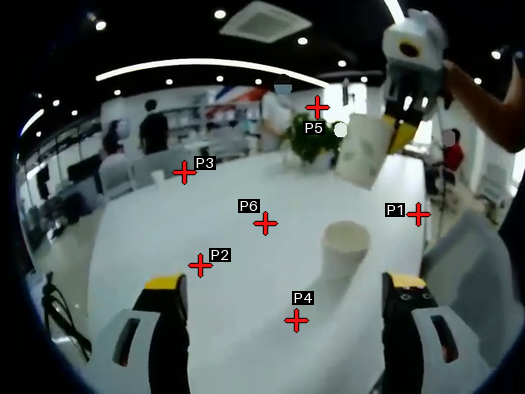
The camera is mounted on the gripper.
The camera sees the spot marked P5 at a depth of 574 centimeters.
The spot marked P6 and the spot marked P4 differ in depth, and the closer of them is the spot marked P4.
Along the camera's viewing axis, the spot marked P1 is 47 centimeters out.
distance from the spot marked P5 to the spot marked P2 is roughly 668 centimeters
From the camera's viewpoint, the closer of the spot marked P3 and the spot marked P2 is the spot marked P2.
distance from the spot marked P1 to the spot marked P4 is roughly 53 centimeters
